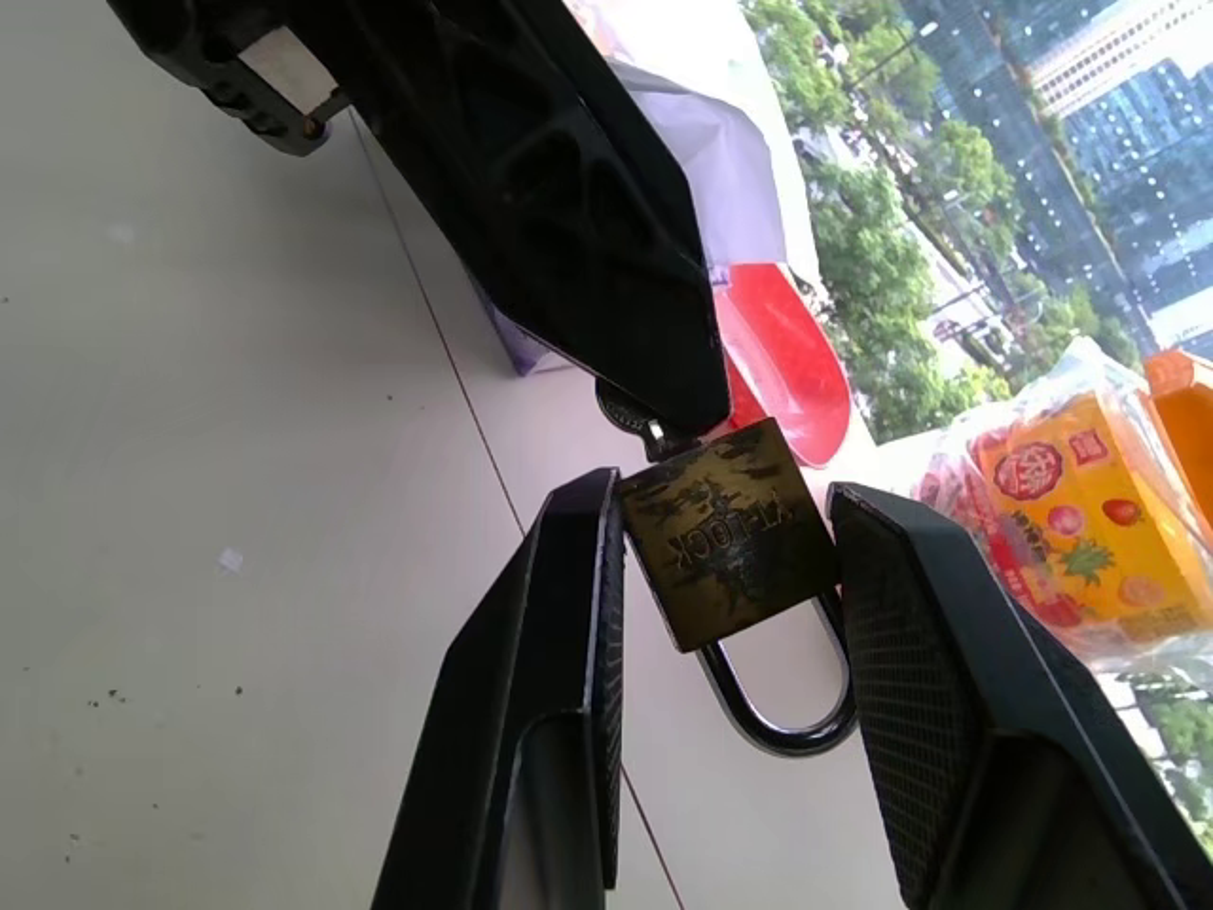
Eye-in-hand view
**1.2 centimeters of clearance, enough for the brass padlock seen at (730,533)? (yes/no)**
No.

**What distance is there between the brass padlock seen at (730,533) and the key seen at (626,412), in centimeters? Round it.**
2 centimeters.

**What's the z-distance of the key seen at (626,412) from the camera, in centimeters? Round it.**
10 centimeters.

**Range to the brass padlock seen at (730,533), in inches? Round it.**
4 inches.

